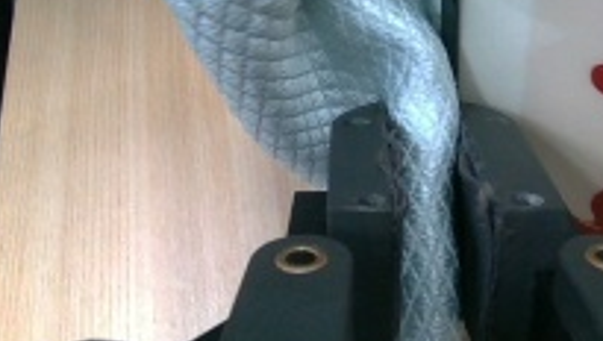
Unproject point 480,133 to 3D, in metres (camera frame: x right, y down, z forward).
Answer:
(0.025, -0.005, 0.087)

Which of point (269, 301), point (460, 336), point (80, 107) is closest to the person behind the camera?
point (269, 301)

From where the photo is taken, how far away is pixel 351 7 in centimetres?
8.7

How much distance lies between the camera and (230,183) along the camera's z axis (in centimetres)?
17.4

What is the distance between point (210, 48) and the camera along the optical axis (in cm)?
9.2

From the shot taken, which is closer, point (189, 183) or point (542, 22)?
point (542, 22)

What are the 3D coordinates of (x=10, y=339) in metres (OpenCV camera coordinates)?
(-0.075, 0.044, 0.179)

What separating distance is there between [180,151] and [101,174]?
0.026 meters

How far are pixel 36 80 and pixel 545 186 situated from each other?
0.629 feet

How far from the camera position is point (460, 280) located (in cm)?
8.6

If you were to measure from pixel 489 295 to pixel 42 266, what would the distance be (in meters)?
0.145

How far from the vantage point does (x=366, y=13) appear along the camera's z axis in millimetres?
87

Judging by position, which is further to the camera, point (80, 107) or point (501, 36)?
point (80, 107)

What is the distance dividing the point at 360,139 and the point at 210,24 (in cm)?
2.6

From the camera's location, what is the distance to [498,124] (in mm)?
88

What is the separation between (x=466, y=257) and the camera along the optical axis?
0.276 ft

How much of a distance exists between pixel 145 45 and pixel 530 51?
6.17 inches

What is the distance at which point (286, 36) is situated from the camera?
0.292 ft

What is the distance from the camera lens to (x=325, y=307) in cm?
6.3

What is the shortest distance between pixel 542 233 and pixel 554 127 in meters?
0.020

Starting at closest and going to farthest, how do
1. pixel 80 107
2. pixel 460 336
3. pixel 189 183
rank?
pixel 460 336 → pixel 189 183 → pixel 80 107

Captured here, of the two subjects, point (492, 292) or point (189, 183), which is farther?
point (189, 183)

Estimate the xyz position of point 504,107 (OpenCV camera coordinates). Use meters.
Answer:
(0.030, -0.009, 0.090)
